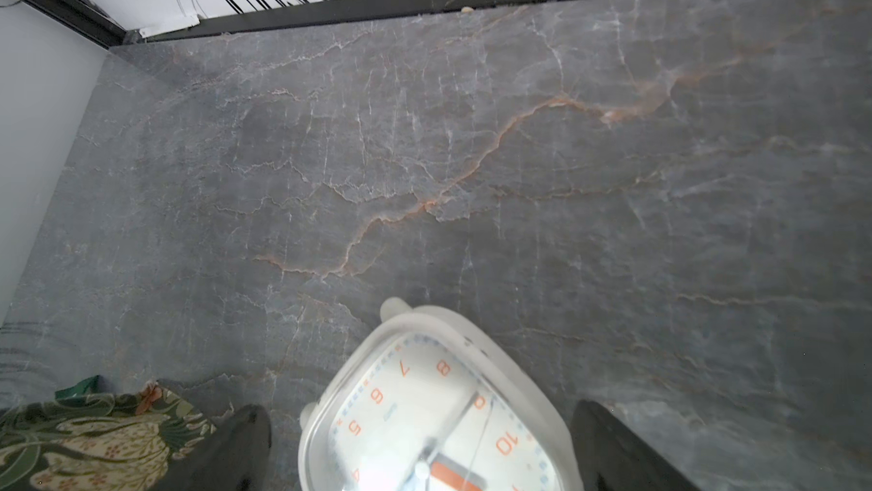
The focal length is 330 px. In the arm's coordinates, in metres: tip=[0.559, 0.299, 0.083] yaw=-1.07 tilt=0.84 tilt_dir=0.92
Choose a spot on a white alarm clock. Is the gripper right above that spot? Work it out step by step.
White alarm clock: pixel (432, 436)
Spot straight below the gripper: (452, 403)
Gap right in the picture: about -0.009 m
Gap up in the picture: about -0.012 m
Picture right, in the arm's axes = (cos(yaw), sin(yaw)) = (cos(-1.07), sin(-1.07)) = (0.480, -0.877)
Picture up, in the arm's axes = (-sin(yaw), cos(yaw)) = (0.877, 0.480)
Move = gap right * picture right + gap up * picture up = -0.009 * (0.480, -0.877) + (-0.012) * (0.877, 0.480) = (-0.015, 0.002) m
Target = tip + move = (0.559, 0.299) + (-0.015, 0.002) = (0.544, 0.301) m
Distance to move = sqrt((-0.015)^2 + 0.002^2) = 0.015 m
Lined up (within 0.02 m)? 0.015 < 0.02, so yes
